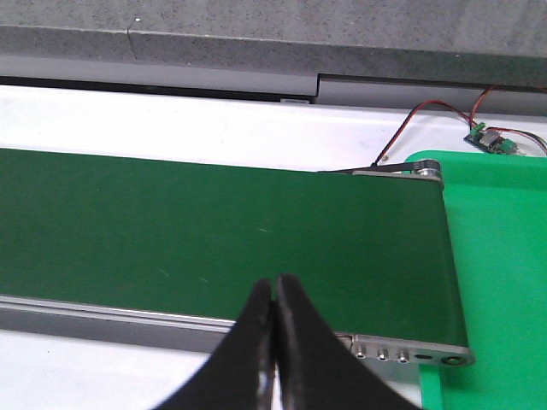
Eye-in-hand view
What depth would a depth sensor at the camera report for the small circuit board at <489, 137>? Around 0.491 meters
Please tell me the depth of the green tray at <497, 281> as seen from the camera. Around 0.379 meters
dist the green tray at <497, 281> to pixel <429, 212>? Around 0.098 meters
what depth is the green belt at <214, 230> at Around 0.344 meters
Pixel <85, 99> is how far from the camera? Around 0.563 meters
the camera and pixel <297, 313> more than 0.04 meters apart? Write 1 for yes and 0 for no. 1
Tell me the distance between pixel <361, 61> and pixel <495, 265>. Around 0.257 meters
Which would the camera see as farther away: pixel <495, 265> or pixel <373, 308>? Pixel <495, 265>
